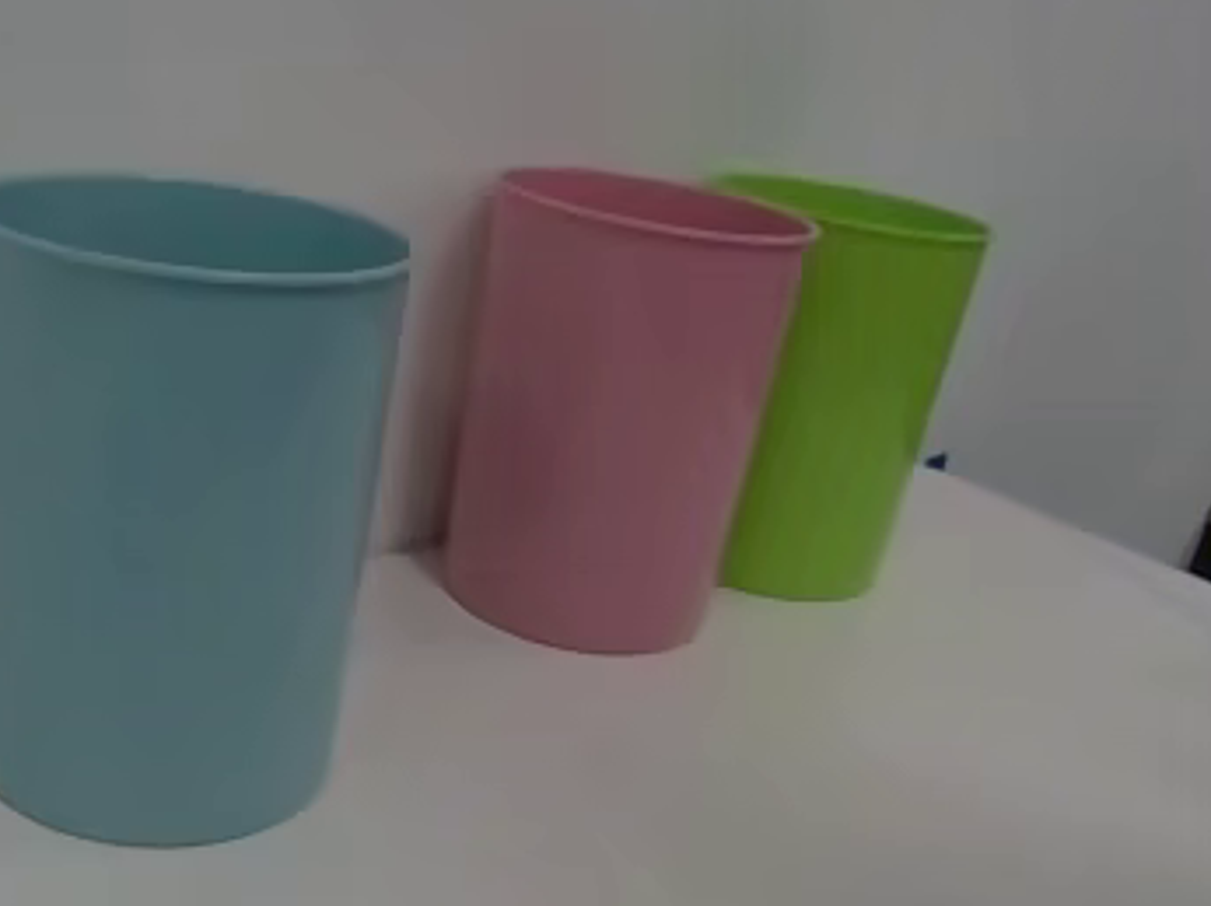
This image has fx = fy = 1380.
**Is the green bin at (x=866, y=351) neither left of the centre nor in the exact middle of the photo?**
yes

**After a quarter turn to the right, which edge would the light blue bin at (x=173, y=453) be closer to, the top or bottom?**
top

